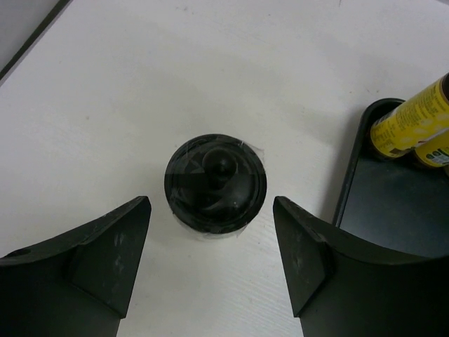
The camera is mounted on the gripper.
<question>From this photo, how wide is the black cap at (215, 178)?</question>
<answer>~2.4 inches</answer>
<question>Estimate how far from the lens the black cap at (215, 178) is.</question>
<answer>~5.3 inches</answer>
